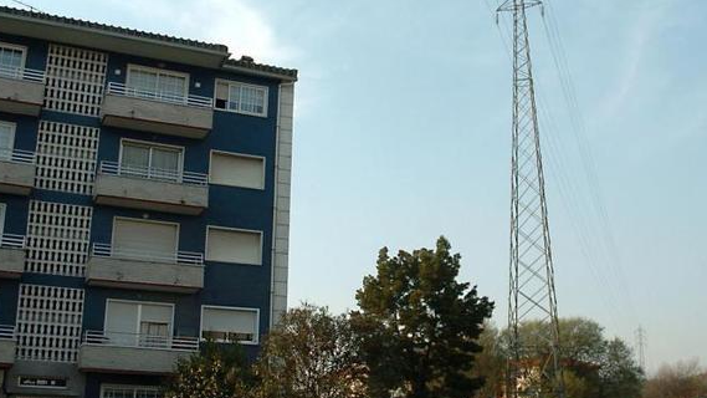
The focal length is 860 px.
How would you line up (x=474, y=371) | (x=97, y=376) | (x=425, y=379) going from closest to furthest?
(x=97, y=376)
(x=425, y=379)
(x=474, y=371)

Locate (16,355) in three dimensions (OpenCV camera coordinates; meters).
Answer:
(-12.22, 5.66, 31.20)

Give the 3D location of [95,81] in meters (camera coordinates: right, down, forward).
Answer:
(-10.56, -4.80, 34.99)

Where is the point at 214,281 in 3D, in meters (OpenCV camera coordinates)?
(-5.62, 3.34, 34.72)

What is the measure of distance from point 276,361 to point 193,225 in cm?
1009

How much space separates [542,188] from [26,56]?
91.9 ft

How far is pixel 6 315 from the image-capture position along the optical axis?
31.6 metres

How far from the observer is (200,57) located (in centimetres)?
3574

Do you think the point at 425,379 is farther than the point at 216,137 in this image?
Yes

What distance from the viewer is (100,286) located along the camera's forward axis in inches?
1298

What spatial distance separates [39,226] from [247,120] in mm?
9634

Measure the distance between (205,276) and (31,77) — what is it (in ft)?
34.3

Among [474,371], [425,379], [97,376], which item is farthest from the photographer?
[474,371]

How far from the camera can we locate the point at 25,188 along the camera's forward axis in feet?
106

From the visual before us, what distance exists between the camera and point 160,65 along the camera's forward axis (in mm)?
36108

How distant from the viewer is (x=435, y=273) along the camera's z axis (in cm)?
4492

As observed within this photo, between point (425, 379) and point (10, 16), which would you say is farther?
point (425, 379)

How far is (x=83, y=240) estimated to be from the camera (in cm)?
3340

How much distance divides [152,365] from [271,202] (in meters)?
8.60

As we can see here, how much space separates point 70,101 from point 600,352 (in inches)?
1755

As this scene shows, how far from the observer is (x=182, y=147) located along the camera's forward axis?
35727 millimetres

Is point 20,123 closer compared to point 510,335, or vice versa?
point 20,123

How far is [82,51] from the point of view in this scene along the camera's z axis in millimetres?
34997
